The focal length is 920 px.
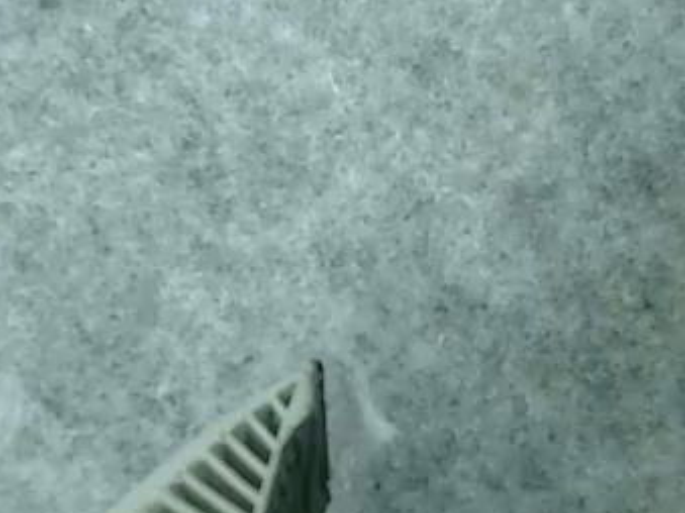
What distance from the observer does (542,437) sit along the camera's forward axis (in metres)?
0.14

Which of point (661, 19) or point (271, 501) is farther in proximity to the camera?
point (661, 19)

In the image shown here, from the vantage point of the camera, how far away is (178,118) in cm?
13.2

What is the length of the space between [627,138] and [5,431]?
102 mm

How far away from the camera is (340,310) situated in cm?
13.7

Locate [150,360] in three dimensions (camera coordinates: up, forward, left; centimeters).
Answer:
(-1.5, 13.2, 2.7)

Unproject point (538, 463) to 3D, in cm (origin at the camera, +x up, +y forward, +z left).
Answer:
(-3.3, 14.3, -3.1)

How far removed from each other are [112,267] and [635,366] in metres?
0.08

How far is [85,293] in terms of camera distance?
0.13m

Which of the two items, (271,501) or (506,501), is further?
(506,501)

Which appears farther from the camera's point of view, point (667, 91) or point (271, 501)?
point (667, 91)

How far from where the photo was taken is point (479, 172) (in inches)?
5.52

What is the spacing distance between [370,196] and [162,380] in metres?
0.04

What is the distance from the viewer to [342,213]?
136mm

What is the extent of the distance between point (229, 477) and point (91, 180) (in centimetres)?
4.9

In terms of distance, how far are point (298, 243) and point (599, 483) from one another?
62 mm

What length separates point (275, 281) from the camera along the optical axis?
0.443 feet

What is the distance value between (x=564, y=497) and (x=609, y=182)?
51mm

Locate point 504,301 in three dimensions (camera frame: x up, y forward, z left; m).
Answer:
(-0.007, 0.141, -0.025)

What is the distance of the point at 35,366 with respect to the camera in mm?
130

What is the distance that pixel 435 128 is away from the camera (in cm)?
13.9
